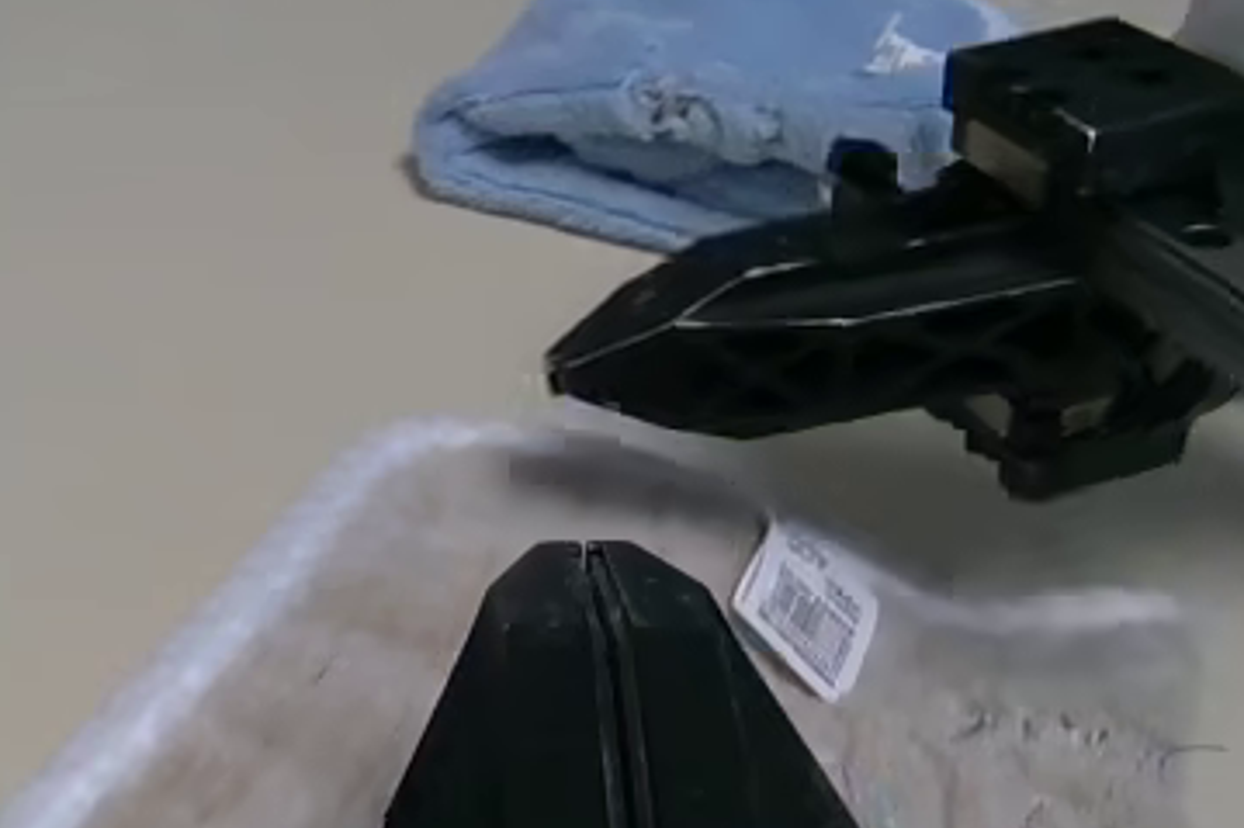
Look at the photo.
Could you work out how the soft light blue cloth at (x=667, y=102) must move to reach the small white tag at (x=805, y=601), in terms of the camera's left/right, up/down and forward/back? I need it in m. Roughly is fine.
right: 0.01 m, down: 0.12 m, back: 0.11 m

Is the small white tag narrow enough for gripper fingers that max out at 0.05 m? Answer yes or no.
yes

